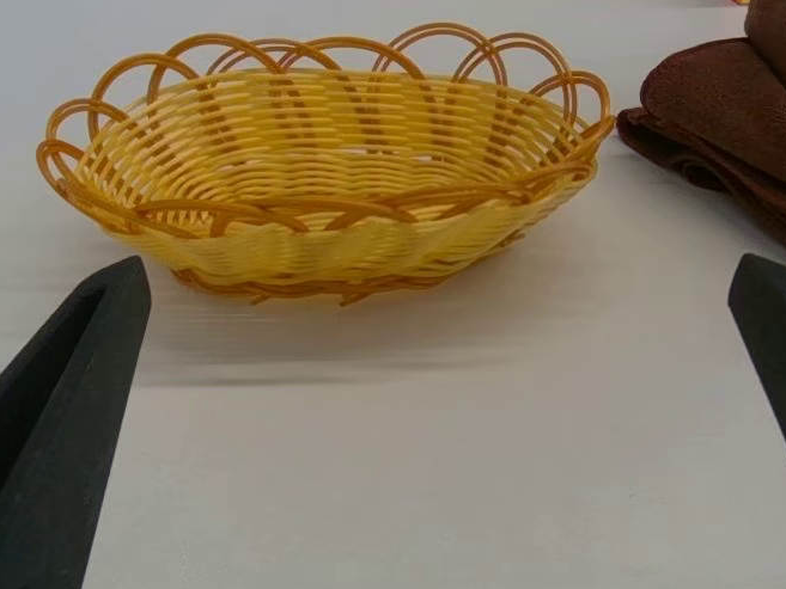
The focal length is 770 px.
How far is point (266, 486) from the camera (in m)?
0.207
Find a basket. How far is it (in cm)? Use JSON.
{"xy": [322, 173], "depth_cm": 29.7}
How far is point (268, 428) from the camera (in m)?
0.222
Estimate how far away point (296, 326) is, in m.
0.252
